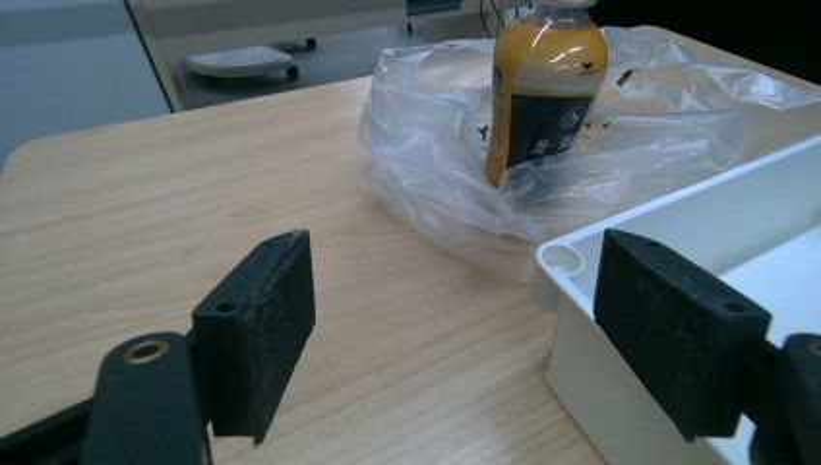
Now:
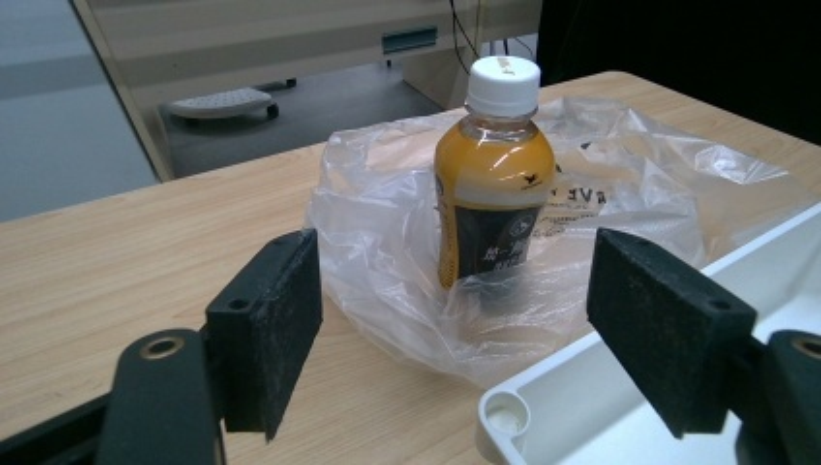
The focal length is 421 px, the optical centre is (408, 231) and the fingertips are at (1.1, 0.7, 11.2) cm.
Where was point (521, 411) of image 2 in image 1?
[575, 259]
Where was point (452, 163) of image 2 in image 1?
[513, 51]
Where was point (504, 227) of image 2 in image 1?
[556, 118]
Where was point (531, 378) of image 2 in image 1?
[583, 236]
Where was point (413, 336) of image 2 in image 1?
[472, 203]
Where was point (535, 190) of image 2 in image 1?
[590, 78]
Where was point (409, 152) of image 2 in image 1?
[452, 77]
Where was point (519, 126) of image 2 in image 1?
[580, 15]
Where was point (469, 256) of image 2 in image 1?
[519, 148]
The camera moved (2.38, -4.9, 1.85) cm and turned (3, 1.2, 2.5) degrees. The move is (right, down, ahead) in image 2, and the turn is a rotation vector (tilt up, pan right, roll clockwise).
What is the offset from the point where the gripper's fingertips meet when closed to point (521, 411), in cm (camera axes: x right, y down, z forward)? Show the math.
Same point in image 1: (575, 259)
Lens distortion: small
Without the rotation = (575, 259) rotated by (-3, -1.2, -2.5) degrees = (567, 274)
Disparity in y = 274 − 411 = -137 px
Pixels from centre = 274 − 231 = 43 px
Depth = (focal length × move down − pixels from centre × move ahead) / disparity = (421 × (-4.9) − 43 × 1.85) / (-137) = (-2062.9 − 79.55) / (-137) = -2142.45 / (-137) = 15.6 cm
Right of the camera = (x − centre x) × depth / focal length = (521 − 408) × 15.6 / 421 = 4.2 cm
Down from the camera = (y − centre y) × depth / focal length = (411 − 231) × 15.6 / 421 = 6.7 cm
From the fingertips = (right, down, depth) − fingertips = (4.2, 6.7, 15.6) − (1.1, 0.7, 11.2) = (3.1, 6.0, 4.4) cm
Would closing now pinch that exact spot? no
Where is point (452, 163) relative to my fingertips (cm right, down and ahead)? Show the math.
Same point in image 1: (513, 51)
Lens distortion: small
Without the rotation = (513, 51) rotated by (-3, -1.2, -2.5) degrees = (494, 73)
Disparity in y = 73 − 163 = -90 px
Pixels from centre = 73 − 231 = -158 px
Depth = (focal length × move down − pixels from centre × move ahead) / disparity = (421 × (-4.9) − (-158) × 1.85) / (-90) = (-2062.9 − (-292.3)) / (-90) = -1770.6 / (-90) = 19.7 cm
Right of the camera = (x − centre x) × depth / focal length = (452 − 408) × 19.7 / 421 = 2.1 cm
Down from the camera = (y − centre y) × depth / focal length = (163 − 231) × 19.7 / 421 = -3.2 cm
From the fingertips = (right, down, depth) − fingertips = (2.1, -3.2, 19.7) − (1.1, 0.7, 11.2) = (1.0, -3.9, 8.5) cm
Would closing now pinch that exact spot? no
